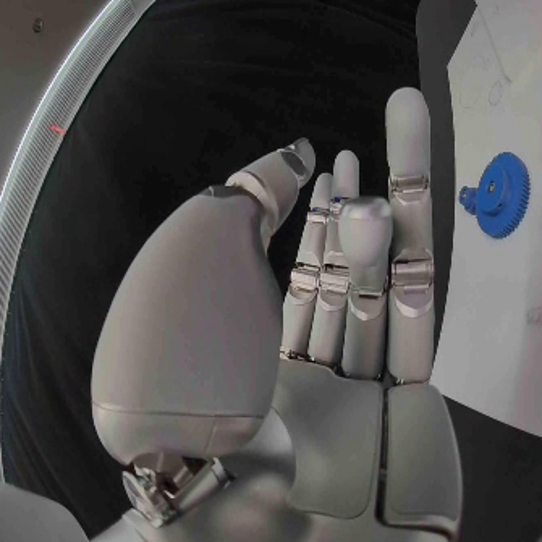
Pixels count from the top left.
Tell me which of pixel (445, 317) and pixel (93, 215) is more distant from the lens. Pixel (93, 215), it's more distant.
Pixel (308, 67) is how far from the camera in centimeters? About 57.5 centimeters from the camera.
In this picture, how far from the camera is pixel (196, 138) in centimeters? About 62.2 centimeters from the camera.
